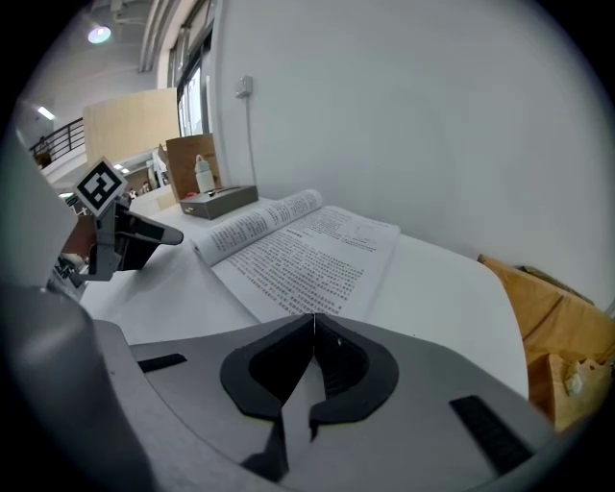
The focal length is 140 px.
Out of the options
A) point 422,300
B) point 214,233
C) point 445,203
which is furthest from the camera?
point 445,203

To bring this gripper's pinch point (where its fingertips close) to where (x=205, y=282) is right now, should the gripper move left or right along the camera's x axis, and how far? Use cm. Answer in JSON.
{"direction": "left", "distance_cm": 12.5}

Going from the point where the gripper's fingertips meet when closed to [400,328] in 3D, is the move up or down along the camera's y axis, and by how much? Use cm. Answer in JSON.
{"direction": "down", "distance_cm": 1.8}

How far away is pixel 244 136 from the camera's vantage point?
56.2 centimetres

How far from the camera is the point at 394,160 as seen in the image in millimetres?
310

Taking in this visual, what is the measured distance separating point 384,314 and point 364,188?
0.36 meters

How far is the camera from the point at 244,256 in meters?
0.19

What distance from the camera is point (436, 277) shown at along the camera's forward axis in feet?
0.48

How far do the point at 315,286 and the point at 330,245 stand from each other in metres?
0.07

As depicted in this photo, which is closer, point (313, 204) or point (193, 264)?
point (193, 264)

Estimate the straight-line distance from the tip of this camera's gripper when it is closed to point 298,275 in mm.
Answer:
54

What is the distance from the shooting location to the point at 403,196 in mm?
336

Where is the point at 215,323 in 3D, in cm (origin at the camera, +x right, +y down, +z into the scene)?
(-8.9, 7.3, 10.9)

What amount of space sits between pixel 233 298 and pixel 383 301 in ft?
0.49

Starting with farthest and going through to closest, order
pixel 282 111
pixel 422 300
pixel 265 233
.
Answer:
pixel 282 111
pixel 265 233
pixel 422 300

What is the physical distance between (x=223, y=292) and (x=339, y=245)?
15.7cm

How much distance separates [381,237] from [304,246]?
0.12m

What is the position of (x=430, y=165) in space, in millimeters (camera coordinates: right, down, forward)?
(282, -187, 263)

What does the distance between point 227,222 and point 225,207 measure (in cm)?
20.8

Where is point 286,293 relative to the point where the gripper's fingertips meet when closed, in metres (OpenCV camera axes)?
(-0.018, -0.005, 0.030)

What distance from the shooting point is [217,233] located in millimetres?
181

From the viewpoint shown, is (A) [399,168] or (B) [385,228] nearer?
(B) [385,228]

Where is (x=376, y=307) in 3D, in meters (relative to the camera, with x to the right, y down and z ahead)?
(0.058, 0.059, 0.121)

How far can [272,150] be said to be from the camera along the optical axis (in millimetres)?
513

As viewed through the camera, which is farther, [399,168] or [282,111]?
[282,111]

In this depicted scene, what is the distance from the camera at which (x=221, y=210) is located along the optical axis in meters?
0.35

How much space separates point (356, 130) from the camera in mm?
322
